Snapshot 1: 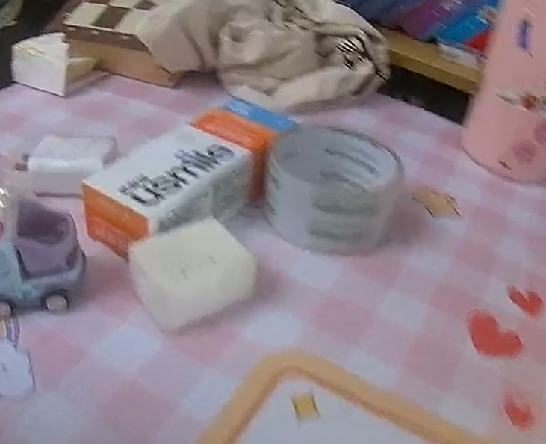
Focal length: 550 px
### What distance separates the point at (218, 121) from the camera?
It's roughly 36.6 centimetres from the lens.

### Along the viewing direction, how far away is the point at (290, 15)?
It's about 49.9 centimetres away.

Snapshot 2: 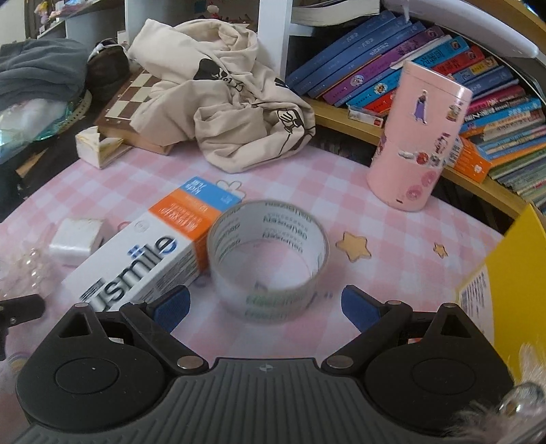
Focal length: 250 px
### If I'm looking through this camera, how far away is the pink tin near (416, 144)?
Maybe 21.6 centimetres.

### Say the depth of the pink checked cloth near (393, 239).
24.0 centimetres or so.

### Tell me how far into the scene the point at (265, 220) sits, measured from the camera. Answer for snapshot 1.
The camera is 35.0 centimetres from the point at (265, 220).

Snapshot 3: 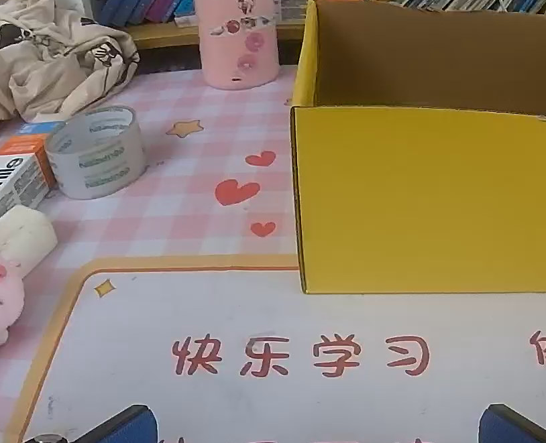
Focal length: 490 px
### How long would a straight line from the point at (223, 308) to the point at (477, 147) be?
Estimated: 16.6 centimetres.

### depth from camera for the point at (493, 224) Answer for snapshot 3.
The camera is 24.6 centimetres from the point at (493, 224).

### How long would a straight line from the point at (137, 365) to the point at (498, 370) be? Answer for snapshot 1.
Best guess: 18.8 centimetres.

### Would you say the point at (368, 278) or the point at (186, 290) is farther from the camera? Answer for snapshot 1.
The point at (368, 278) is more distant.

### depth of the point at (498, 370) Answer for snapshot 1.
27.6 centimetres or so.

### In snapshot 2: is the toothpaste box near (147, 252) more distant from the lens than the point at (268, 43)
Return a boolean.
false

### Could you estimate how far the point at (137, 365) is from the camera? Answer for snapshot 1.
It's about 25.0 centimetres away.

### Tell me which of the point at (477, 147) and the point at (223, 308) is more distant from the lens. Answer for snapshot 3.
the point at (223, 308)

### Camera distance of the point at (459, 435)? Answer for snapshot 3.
21.1 centimetres from the camera.

